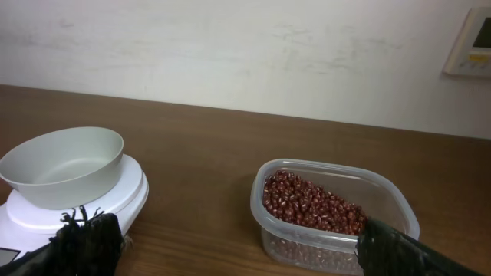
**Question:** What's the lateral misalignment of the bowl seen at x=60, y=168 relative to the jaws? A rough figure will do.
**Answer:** Left 24 cm.

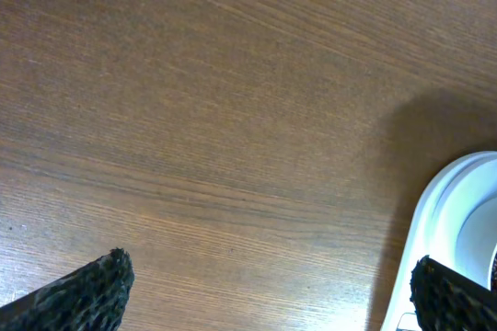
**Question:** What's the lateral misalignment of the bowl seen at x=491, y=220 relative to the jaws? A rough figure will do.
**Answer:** Right 17 cm.

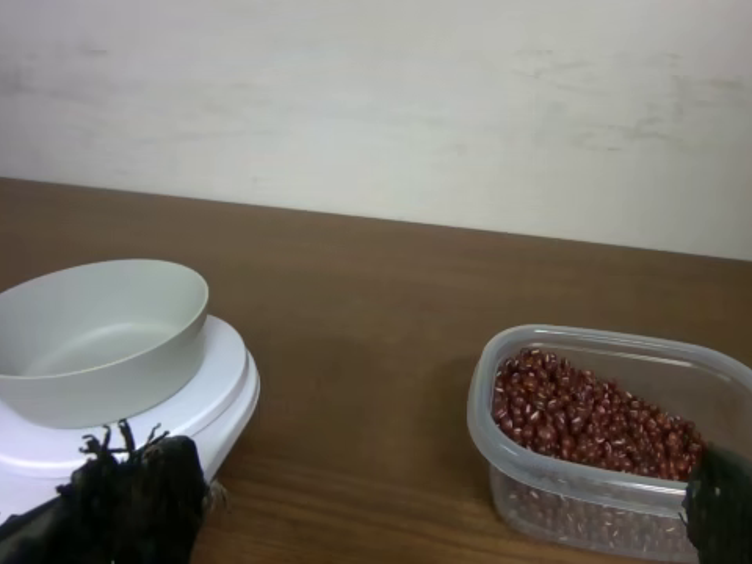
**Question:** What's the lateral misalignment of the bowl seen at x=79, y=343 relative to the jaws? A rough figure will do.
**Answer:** Left 24 cm.

